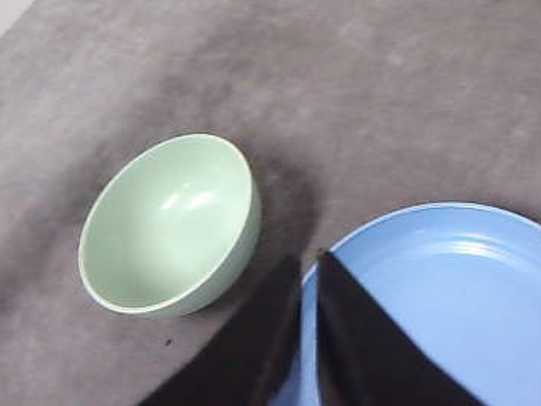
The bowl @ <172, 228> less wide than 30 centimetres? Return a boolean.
True
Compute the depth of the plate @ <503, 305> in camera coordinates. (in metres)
Approx. 0.397 metres.
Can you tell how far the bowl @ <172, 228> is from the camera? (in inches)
Approx. 20.9 inches.
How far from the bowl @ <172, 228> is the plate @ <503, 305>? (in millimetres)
Approx. 254 millimetres.
